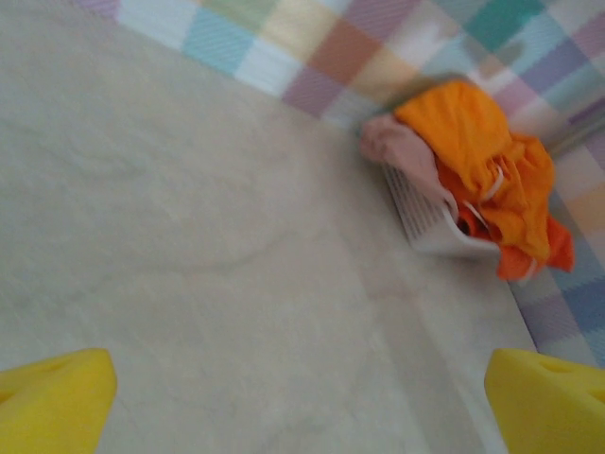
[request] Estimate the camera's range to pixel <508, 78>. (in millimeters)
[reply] About 663 mm
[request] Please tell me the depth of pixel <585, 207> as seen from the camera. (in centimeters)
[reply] About 77.0 cm
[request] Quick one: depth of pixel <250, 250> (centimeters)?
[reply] About 43.8 cm
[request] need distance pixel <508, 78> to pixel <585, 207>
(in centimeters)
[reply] About 33.7 cm
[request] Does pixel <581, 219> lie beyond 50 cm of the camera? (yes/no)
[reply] Yes
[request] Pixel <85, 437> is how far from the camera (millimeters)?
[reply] About 82 mm
